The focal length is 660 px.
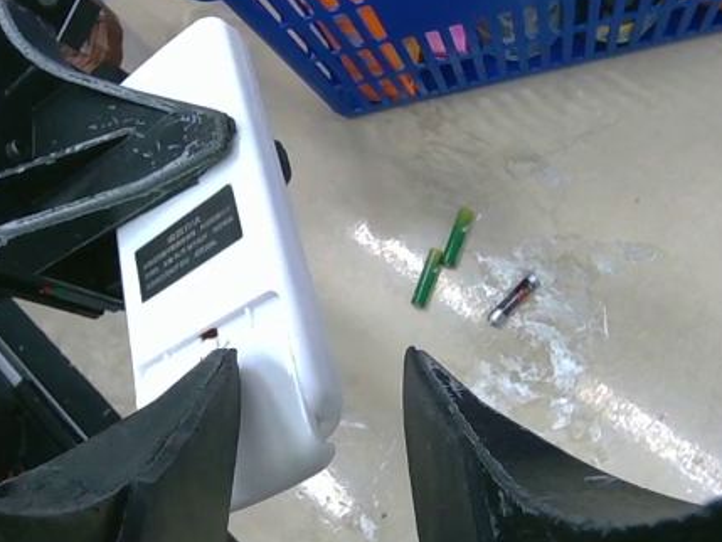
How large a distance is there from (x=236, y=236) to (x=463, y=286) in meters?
0.330

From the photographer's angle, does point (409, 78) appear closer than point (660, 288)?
No

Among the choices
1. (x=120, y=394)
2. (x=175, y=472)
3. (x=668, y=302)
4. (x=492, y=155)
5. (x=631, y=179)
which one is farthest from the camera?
(x=120, y=394)

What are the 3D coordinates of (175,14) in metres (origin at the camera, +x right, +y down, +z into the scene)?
(-0.179, -0.248, 0.634)

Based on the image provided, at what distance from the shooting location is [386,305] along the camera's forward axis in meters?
0.487

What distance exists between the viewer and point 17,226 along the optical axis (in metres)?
0.176

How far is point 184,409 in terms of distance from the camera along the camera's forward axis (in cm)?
10.3

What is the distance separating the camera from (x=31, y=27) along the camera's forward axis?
21.9 cm

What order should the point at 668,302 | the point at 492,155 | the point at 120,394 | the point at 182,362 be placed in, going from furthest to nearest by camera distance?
the point at 120,394, the point at 492,155, the point at 668,302, the point at 182,362

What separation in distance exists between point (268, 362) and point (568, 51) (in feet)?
1.326

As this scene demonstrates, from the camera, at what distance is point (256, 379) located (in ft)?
0.485

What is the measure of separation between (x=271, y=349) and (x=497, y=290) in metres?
0.339

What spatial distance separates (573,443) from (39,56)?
0.369m

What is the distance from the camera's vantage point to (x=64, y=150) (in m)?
0.187

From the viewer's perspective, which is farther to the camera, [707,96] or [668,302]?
[707,96]

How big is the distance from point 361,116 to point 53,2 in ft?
0.998

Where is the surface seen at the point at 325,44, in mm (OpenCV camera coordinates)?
(-23, -148, 436)

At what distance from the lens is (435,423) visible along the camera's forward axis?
10.4cm

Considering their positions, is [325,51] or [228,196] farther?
[325,51]

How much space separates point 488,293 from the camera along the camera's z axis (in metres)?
0.468

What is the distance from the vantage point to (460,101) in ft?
1.699

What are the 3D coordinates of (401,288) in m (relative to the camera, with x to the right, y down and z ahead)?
(0.029, 0.013, 0.488)

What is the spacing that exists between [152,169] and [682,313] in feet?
1.207
